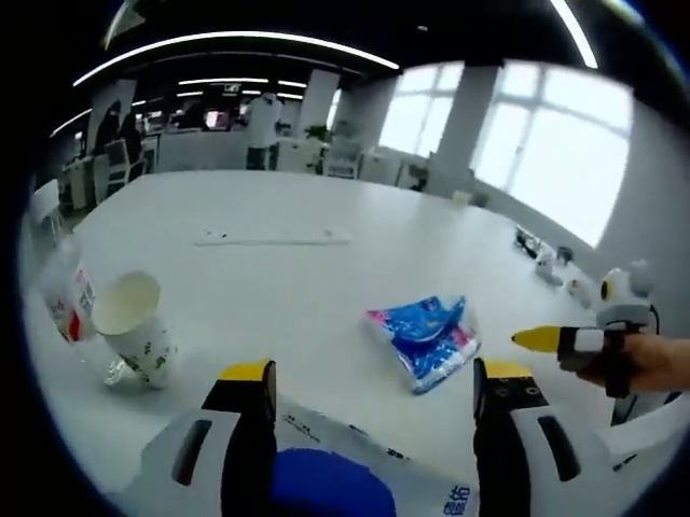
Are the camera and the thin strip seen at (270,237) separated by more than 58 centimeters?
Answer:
no
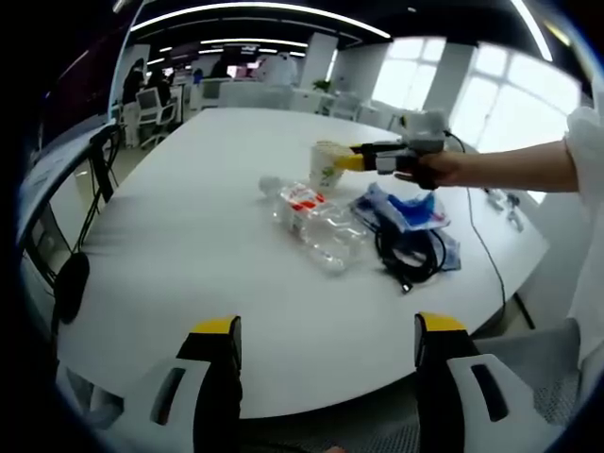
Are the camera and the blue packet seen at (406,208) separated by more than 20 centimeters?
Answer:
yes
